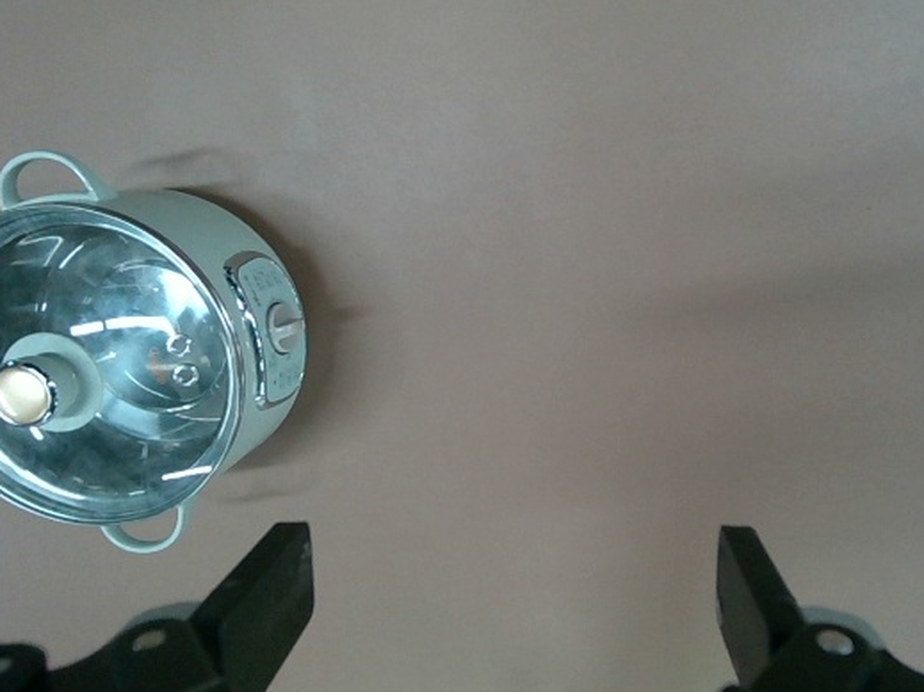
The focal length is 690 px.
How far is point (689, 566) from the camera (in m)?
0.656
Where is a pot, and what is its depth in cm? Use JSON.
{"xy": [146, 326], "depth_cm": 53.2}
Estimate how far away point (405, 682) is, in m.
0.691
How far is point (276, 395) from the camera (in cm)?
54.1
